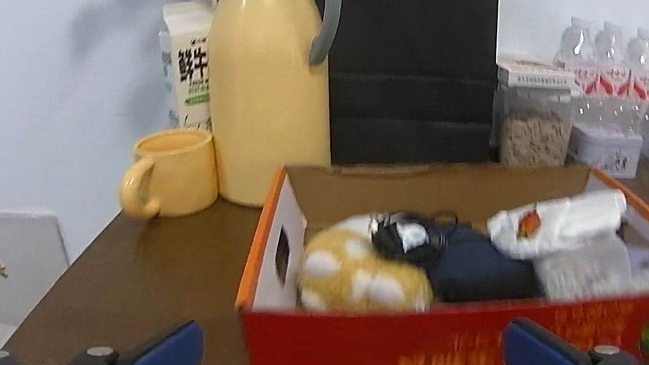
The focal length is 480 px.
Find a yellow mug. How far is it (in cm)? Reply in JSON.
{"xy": [171, 178], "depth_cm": 49.6}
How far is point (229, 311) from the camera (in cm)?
36.2
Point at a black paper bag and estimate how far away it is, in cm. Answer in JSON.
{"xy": [411, 58], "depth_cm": 60.9}
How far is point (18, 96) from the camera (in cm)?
75.1
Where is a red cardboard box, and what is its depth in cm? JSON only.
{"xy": [298, 350], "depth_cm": 26.0}
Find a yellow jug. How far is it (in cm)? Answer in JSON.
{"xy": [270, 40], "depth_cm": 46.6}
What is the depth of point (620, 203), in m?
0.30
